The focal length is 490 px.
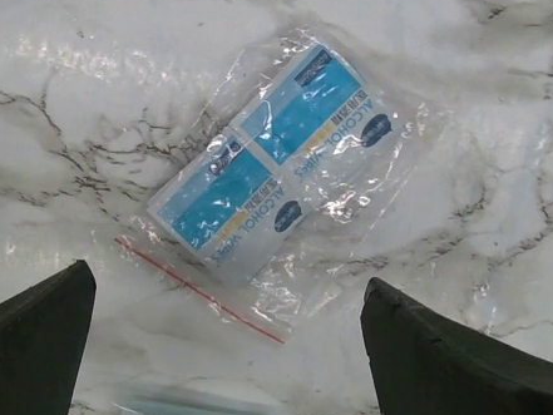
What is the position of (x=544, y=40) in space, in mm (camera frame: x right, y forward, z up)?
(115, 222, 72)

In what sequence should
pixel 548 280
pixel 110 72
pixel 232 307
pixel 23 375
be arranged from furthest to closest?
1. pixel 548 280
2. pixel 232 307
3. pixel 110 72
4. pixel 23 375

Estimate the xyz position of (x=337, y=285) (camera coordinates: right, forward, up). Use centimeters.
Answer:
(2.8, 22.6, -3.6)

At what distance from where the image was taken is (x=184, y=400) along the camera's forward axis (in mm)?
224

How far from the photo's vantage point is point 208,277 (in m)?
0.22

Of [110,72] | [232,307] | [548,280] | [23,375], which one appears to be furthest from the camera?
[548,280]

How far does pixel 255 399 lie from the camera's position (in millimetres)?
228

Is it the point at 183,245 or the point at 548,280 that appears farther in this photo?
the point at 548,280

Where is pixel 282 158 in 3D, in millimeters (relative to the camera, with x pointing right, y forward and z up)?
(2, 203, 20)

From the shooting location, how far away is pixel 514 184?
0.756ft

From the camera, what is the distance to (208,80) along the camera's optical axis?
204mm

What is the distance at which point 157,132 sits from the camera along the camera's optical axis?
0.20 metres

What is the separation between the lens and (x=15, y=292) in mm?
205

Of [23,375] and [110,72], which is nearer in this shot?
[23,375]

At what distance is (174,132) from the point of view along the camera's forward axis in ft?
0.67

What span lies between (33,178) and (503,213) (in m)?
0.21

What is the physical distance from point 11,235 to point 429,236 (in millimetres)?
184

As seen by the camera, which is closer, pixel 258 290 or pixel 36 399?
pixel 36 399

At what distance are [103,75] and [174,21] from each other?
1.43 inches

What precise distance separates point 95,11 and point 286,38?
0.255 ft

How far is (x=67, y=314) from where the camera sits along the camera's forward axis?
0.14 m

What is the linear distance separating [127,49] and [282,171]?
0.264ft

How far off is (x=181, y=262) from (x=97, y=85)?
0.08 metres
